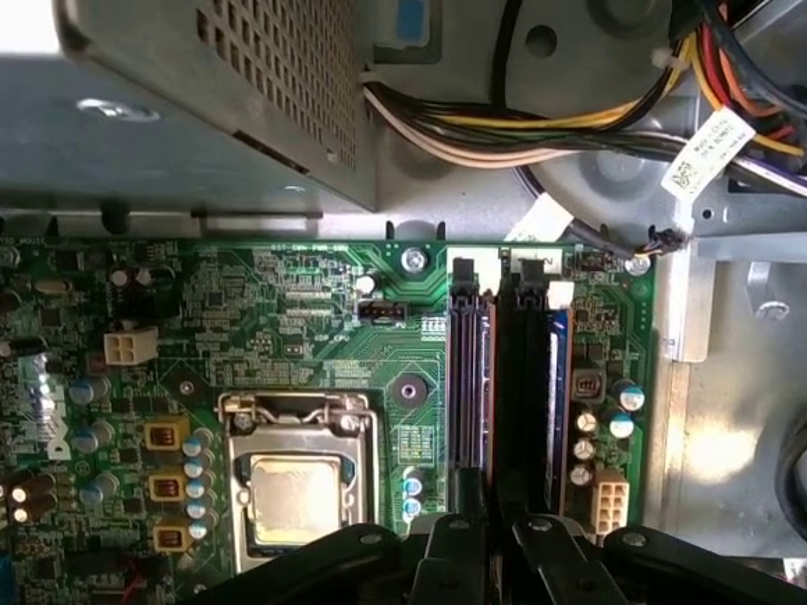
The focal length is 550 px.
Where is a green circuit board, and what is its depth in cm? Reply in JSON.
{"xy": [255, 316], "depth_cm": 18.1}
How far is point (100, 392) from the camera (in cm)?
18.2
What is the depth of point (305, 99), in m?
0.092
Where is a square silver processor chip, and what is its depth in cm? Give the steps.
Pixel: (295, 490)
Edges: (252, 500), (341, 500)
Span in pixels = 341 - 252 = 89 px
Physical span ≈ 3.0 cm
Depth = focal length · physical span / span in pixels = 550 · 3.0 / 89 = 18.5 cm
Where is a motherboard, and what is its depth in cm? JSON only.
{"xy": [217, 402], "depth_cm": 18.5}
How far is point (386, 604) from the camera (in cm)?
10.6
